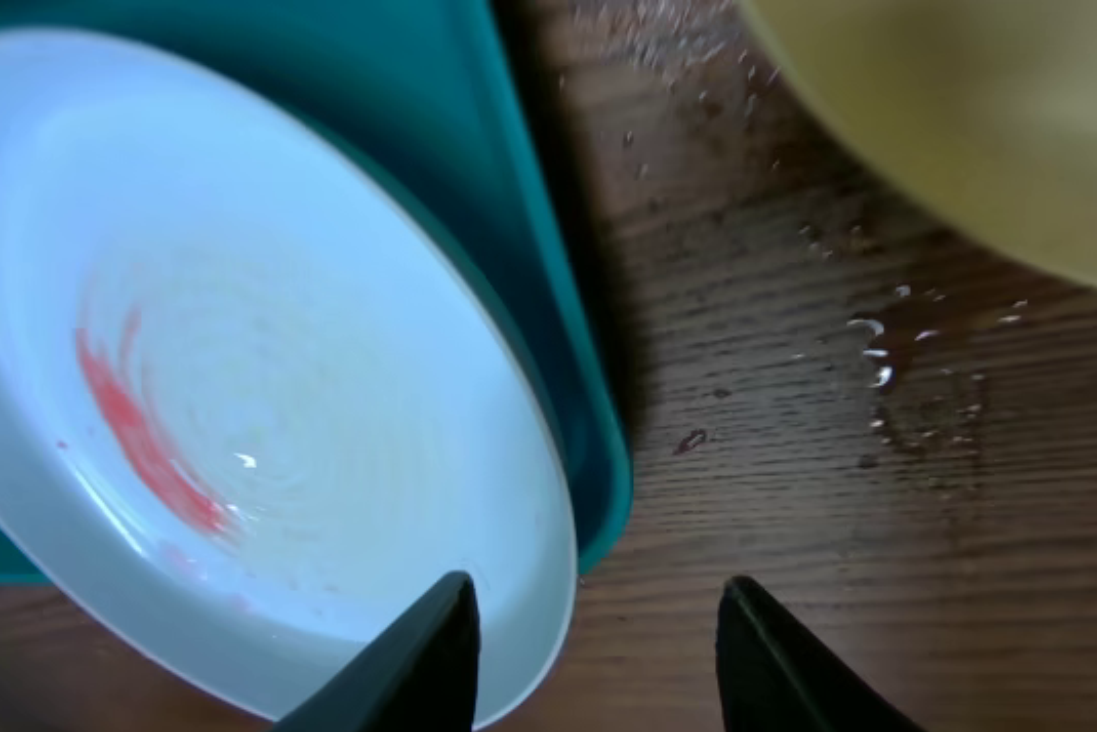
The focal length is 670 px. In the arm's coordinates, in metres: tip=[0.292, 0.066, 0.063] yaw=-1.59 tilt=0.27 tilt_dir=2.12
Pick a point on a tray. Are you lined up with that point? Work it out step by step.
Tray: at (556, 308)
Where the gripper would land: (666, 358)
Error right in the picture ≈ -0.023 m
Error up in the picture ≈ 0.014 m
Picture right, in the arm's axes = (cos(yaw), sin(yaw)) = (cos(-1.59), sin(-1.59)) = (-0.019, -1.000)
Picture up, in the arm's axes = (-sin(yaw), cos(yaw)) = (1.000, -0.019)
Move = error right · picture right + error up · picture up = -0.023 · (-0.019, -1.000) + 0.014 · (1.000, -0.019) = (0.014, 0.023) m
Target = tip + move = (0.292, 0.066) + (0.014, 0.023) = (0.306, 0.089) m
Length of the move = √(0.014² + 0.023²) = 0.027 m
Lined up (within 0.02 m)? 0.027 ≥ 0.02, so no
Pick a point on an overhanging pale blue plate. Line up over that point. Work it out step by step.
Overhanging pale blue plate: at (214, 351)
Where the gripper would land: (666, 358)
Error right in the picture ≈ -0.115 m
Error up in the picture ≈ -0.008 m
Picture right, in the arm's axes = (cos(yaw), sin(yaw)) = (cos(-1.59), sin(-1.59)) = (-0.019, -1.000)
Picture up, in the arm's axes = (-sin(yaw), cos(yaw)) = (1.000, -0.019)
Move = error right · picture right + error up · picture up = -0.115 · (-0.019, -1.000) + (-0.008) · (1.000, -0.019) = (-0.006, 0.115) m
Target = tip + move = (0.292, 0.066) + (-0.006, 0.115) = (0.286, 0.181) m
Length of the move = √((-0.006)² + 0.115²) = 0.115 m
Lined up to begin with (within 0.02 m)? 0.115 ≥ 0.02, so no
